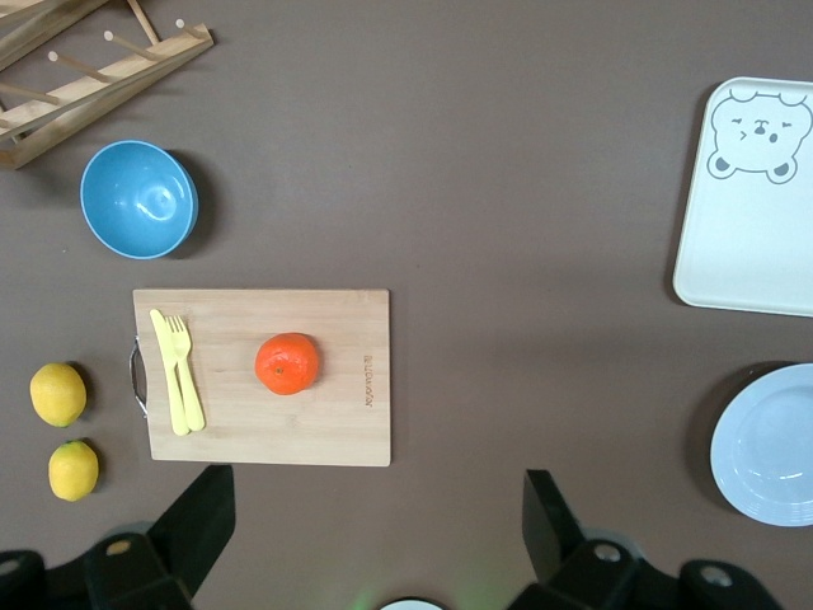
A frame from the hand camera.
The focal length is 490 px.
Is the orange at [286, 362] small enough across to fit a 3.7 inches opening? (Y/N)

Y

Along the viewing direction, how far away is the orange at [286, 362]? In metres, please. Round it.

0.58

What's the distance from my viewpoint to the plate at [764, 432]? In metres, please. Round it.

0.63

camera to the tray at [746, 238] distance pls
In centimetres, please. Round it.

59

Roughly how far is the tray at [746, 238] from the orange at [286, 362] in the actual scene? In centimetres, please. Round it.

58

